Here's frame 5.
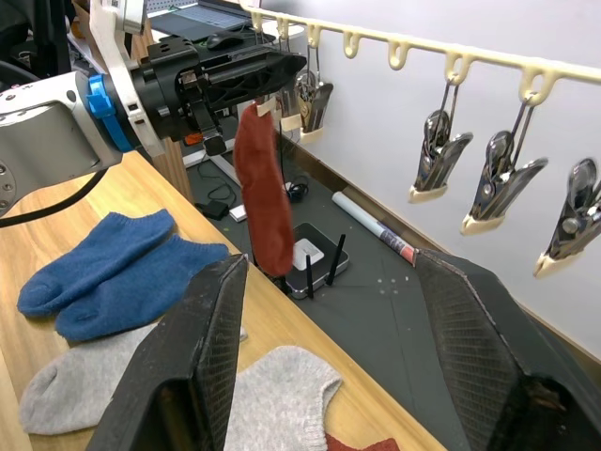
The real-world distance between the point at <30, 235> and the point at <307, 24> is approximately 0.404 metres.
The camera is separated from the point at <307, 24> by 0.250 metres.
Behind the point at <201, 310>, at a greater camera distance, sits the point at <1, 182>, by 0.136 metres.
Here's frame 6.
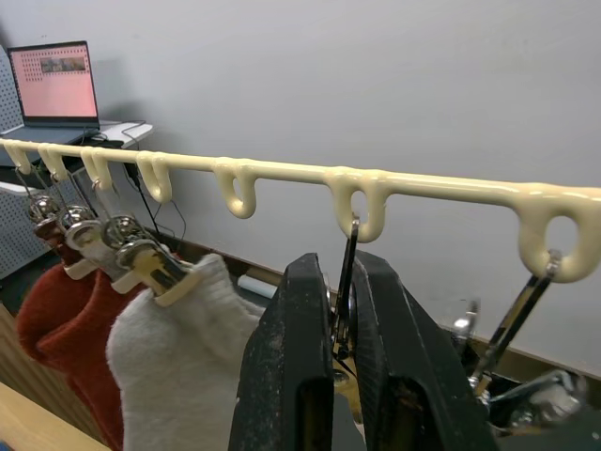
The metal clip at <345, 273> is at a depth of 0.090 metres.
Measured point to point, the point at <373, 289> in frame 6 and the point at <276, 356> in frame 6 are 0.025 metres apart.
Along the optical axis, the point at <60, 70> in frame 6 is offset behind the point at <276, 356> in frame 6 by 0.931 metres.
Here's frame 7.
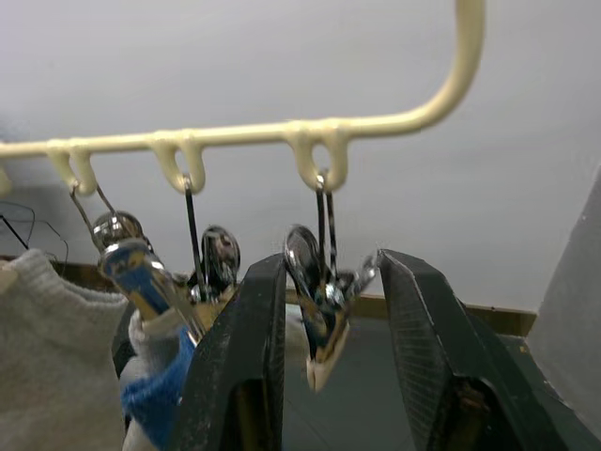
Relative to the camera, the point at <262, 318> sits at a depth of 0.071 metres.
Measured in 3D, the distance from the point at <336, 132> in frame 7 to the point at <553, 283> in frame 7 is 0.989 metres.
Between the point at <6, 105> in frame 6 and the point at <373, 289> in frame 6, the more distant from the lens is the point at <6, 105> in frame 6.
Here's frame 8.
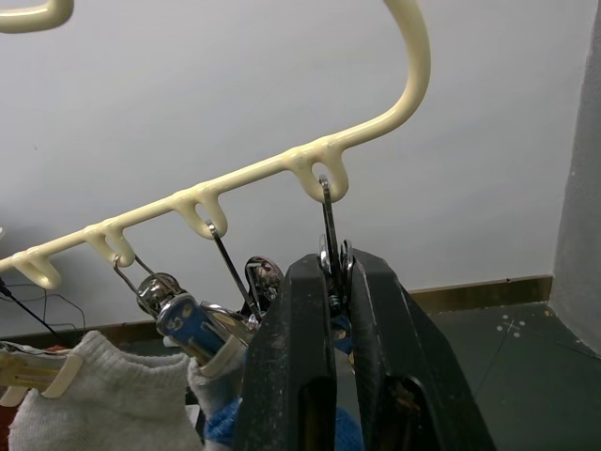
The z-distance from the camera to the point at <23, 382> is 0.157 metres.
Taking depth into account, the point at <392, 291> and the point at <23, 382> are 0.170 metres apart.
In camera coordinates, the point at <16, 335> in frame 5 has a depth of 0.338 metres.
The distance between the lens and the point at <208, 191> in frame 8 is 0.137 metres.
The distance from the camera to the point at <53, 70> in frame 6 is 1.002 metres.
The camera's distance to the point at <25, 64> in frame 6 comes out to 1.033 metres.
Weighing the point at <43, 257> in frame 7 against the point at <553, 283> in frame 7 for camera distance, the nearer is the point at <43, 257> in frame 7.
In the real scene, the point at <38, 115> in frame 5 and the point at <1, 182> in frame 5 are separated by 0.045 metres, point to point.
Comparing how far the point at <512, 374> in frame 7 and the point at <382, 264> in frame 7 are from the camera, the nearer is the point at <512, 374> in frame 7.
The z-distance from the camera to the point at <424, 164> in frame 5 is 0.212 metres.
